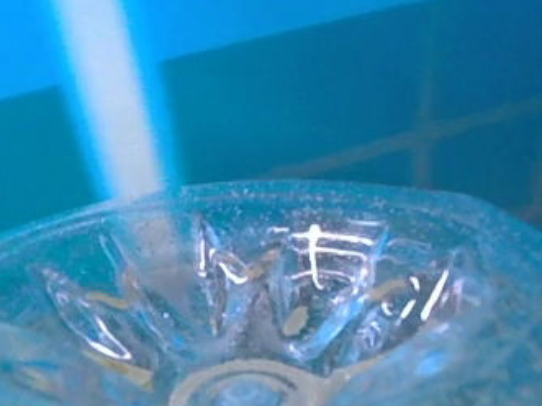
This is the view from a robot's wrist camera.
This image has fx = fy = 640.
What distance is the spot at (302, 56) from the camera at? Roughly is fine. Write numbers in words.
Twelve centimetres
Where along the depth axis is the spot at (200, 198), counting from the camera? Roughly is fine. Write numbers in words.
Thirteen centimetres
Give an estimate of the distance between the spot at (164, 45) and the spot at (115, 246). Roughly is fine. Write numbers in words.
Four centimetres
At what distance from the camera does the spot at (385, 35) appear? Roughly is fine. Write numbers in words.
Thirteen centimetres
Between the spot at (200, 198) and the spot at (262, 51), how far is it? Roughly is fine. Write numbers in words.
Three centimetres
